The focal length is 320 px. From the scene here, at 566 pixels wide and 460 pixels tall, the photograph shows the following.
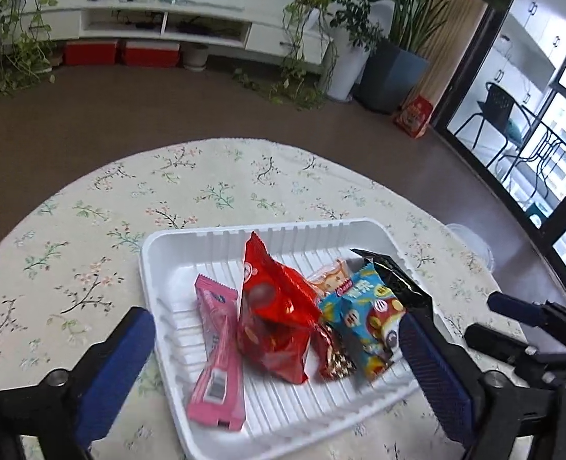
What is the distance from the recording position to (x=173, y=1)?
1.508 m

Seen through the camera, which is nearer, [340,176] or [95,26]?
[340,176]

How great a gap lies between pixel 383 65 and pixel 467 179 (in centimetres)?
108.5

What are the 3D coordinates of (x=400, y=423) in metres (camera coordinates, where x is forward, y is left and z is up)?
(0.243, -0.111, -0.181)

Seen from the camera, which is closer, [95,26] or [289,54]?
[95,26]

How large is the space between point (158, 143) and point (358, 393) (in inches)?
49.35

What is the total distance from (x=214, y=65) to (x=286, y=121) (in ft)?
2.674

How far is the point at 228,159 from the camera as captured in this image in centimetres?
42.5

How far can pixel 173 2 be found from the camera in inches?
59.28

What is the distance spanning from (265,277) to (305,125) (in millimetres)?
1682

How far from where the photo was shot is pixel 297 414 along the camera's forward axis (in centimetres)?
22.8

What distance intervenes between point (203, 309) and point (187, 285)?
50 millimetres

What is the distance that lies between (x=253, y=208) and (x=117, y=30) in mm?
1857

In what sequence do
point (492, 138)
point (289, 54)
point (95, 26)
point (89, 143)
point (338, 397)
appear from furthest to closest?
point (492, 138), point (289, 54), point (95, 26), point (89, 143), point (338, 397)

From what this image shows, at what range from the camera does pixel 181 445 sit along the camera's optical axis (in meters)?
0.184

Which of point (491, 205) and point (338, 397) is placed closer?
point (338, 397)

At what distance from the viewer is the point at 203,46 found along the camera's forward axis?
70.21 inches

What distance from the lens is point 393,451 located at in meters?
0.221

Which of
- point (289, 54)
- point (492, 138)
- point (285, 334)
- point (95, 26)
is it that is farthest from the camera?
point (492, 138)

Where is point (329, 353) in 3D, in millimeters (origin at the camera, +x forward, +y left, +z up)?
(257, -41, -107)

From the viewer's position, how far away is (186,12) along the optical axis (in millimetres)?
1476

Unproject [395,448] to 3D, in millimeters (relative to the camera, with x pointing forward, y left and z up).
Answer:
(223, -102, -197)

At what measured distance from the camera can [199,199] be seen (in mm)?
358
